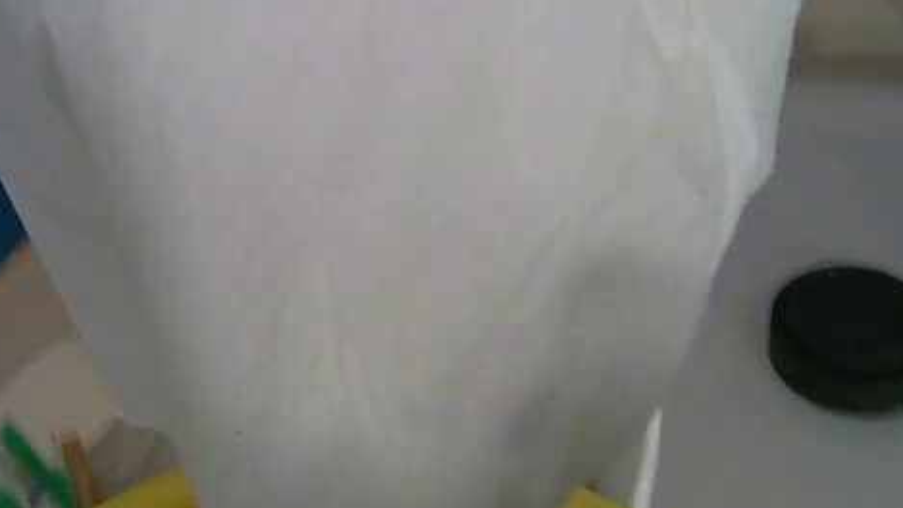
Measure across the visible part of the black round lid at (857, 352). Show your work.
Real size ~ 8.6 cm
Edges: (857, 268), (857, 410)
Size in pixels = 410 - 268 = 142 px
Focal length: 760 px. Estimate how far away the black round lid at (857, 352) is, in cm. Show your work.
Depth = focal length * real size / size in pixels = 760 * 8.6 / 142 = 46.0 cm
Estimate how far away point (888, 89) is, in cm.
63.1
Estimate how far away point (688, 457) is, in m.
0.470
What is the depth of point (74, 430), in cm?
40.9
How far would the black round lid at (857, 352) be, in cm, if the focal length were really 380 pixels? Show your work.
Depth = focal length * real size / size in pixels = 380 * 8.6 / 142 = 23.0 cm
